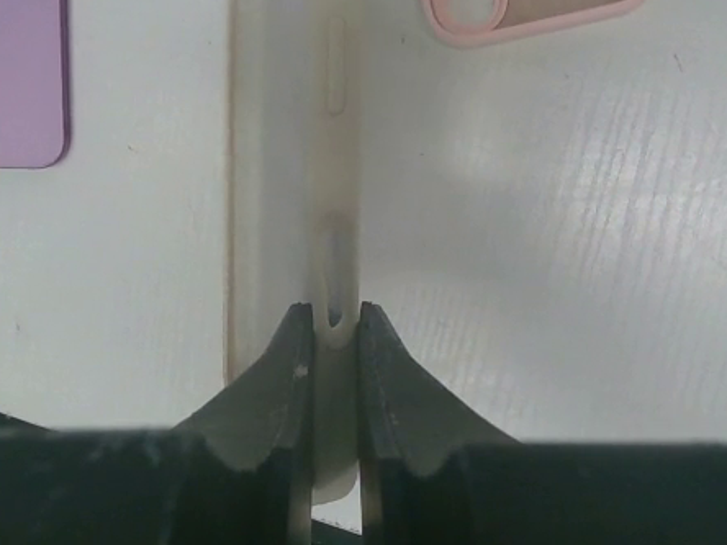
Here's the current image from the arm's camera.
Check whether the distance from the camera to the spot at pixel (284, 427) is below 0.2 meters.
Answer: yes
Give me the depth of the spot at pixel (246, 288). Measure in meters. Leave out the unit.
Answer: 0.252
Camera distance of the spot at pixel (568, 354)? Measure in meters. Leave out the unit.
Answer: 0.228
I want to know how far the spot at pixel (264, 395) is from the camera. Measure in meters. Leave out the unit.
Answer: 0.092
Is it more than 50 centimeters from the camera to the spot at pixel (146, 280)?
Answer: no
